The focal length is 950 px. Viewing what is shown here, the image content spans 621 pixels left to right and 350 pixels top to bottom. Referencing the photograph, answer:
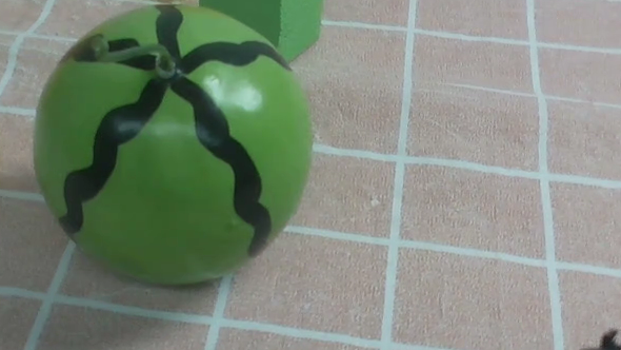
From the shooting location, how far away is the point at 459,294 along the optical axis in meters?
0.28

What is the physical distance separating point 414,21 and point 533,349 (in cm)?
16.1

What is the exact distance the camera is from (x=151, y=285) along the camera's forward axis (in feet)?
0.90

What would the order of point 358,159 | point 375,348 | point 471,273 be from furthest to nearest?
point 358,159, point 471,273, point 375,348

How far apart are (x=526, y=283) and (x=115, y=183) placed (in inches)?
5.04

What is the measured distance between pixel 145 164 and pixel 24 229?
0.08 m

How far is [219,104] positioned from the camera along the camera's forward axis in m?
0.23

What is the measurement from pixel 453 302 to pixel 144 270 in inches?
3.58

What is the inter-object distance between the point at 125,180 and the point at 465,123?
15.0 cm

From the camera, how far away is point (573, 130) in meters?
0.34

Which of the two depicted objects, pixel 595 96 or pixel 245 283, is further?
pixel 595 96

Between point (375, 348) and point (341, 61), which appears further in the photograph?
point (341, 61)

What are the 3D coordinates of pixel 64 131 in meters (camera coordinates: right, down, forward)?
(-0.061, -0.011, 0.234)

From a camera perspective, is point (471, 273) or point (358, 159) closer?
point (471, 273)

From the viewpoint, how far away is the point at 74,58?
0.24m

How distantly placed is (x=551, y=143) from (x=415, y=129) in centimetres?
4.7

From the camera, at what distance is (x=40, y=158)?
24.5 cm

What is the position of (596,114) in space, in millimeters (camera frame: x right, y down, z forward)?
(102, -22, 346)

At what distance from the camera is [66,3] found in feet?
1.25

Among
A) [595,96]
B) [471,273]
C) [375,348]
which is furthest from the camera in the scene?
[595,96]

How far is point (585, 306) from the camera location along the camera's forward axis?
11.01 inches

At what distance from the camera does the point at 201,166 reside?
22.8 cm

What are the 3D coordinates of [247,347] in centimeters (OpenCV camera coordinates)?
(-1.7, 4.7, 26.1)
